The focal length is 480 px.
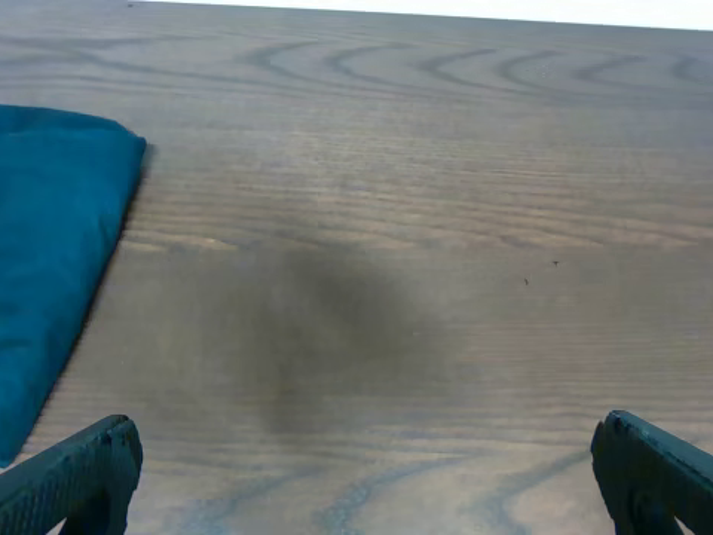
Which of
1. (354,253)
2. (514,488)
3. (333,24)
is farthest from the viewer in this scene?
(333,24)

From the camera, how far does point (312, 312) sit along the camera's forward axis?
402 millimetres

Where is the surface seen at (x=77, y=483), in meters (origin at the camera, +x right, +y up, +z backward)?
(-0.044, -0.034, -0.076)

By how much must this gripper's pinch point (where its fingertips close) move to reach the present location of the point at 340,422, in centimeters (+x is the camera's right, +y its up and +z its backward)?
(-1.3, -8.2, -26.6)

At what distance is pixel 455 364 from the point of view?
39.0 cm

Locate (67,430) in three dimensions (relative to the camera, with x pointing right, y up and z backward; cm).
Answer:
(-20.5, -11.5, -34.3)

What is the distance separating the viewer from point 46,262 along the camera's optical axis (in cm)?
36.1

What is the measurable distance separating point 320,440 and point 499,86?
44.0cm

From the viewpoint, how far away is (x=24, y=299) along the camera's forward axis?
34.7 centimetres

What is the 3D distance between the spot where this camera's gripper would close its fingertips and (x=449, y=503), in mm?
286

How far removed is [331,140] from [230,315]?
21.2 centimetres

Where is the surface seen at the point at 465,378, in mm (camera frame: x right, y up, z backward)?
(88, -89, -386)

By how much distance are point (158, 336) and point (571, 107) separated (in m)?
0.500

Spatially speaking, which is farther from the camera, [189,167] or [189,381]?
[189,167]

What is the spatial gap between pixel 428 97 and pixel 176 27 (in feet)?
0.991

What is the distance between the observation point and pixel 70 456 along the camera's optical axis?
0.245 feet

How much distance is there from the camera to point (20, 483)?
0.066 metres

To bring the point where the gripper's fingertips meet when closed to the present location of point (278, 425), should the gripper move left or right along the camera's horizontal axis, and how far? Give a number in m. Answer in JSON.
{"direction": "left", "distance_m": 0.059}

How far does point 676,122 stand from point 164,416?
0.623 m

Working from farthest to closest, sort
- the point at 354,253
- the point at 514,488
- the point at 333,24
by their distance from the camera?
the point at 333,24 → the point at 354,253 → the point at 514,488

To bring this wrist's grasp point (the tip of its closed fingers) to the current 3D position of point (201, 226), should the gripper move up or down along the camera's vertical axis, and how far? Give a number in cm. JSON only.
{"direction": "up", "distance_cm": 7.0}

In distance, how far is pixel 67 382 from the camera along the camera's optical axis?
358 millimetres

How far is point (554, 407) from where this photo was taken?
380mm

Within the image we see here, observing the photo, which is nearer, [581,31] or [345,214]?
[345,214]

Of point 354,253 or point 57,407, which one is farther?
point 354,253

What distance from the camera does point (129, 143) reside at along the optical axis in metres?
0.428

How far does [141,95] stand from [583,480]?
53.8cm
